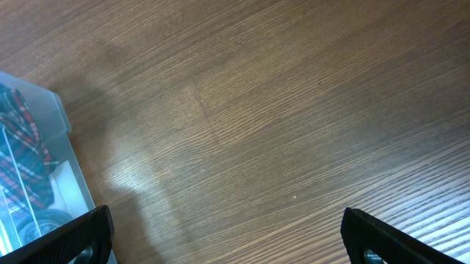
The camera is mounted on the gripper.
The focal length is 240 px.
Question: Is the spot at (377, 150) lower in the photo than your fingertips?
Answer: Nope.

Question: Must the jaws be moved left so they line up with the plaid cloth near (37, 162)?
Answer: yep

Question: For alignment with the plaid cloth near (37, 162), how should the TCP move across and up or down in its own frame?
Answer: In the tool frame, pointing the fingers straight at the plaid cloth near (37, 162) calls for a shift of 22.9 centimetres left and 7.6 centimetres down.

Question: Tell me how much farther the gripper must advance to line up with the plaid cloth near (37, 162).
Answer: Along where the gripper points, the separation between its tips and the plaid cloth near (37, 162) is 16.1 centimetres.

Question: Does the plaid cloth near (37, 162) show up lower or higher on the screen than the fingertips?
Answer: The plaid cloth near (37, 162) is higher in the image.

